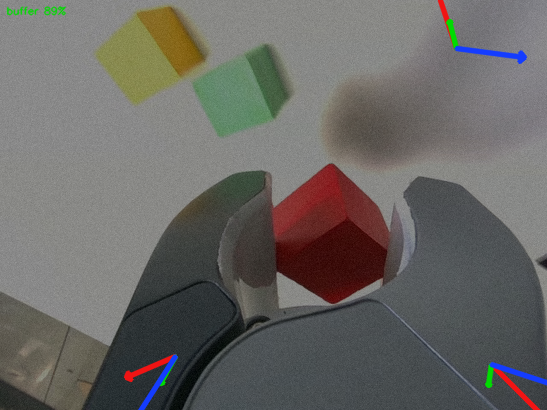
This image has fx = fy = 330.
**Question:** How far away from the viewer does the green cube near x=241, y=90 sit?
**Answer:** 7.3 inches.

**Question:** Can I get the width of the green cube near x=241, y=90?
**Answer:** 1.5 inches.

